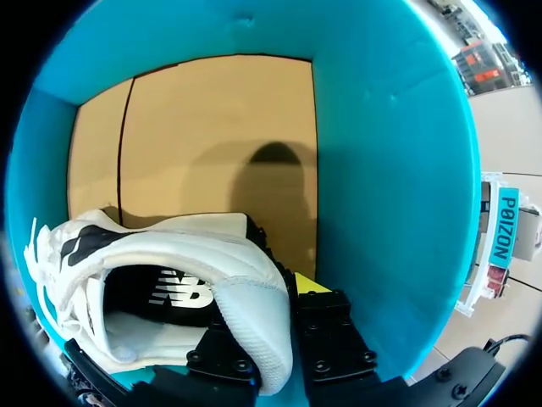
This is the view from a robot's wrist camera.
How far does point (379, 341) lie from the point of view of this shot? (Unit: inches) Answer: roughly 2.5 in
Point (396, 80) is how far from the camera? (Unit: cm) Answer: roughly 5.0 cm
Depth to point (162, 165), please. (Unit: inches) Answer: roughly 5.4 in
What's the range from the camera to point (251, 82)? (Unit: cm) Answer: roughly 13.8 cm
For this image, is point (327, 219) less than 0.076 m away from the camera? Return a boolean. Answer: false
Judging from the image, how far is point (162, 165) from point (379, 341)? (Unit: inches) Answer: roughly 8.3 in
